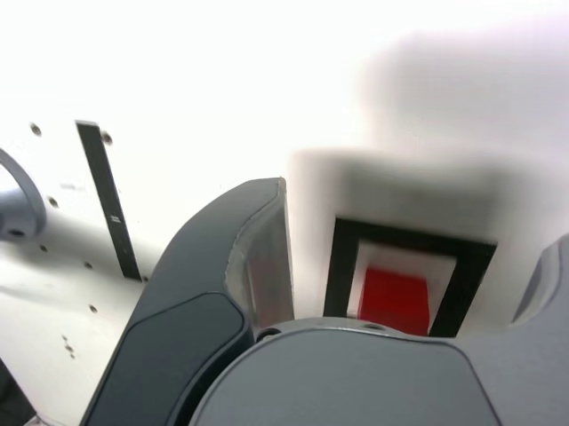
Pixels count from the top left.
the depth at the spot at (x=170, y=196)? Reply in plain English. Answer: The z-distance from the camera to the spot at (x=170, y=196) is 25.7 centimeters.
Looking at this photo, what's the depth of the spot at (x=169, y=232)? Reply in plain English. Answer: From the lens, the spot at (x=169, y=232) is about 27.7 centimeters away.
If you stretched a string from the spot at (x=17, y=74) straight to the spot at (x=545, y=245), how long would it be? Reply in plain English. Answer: The estimated distance from the spot at (x=545, y=245) to the spot at (x=17, y=74) is 35.7 centimeters.
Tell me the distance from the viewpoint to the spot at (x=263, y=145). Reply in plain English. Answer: From the viewpoint of this photo, the spot at (x=263, y=145) is 21.4 centimeters away.
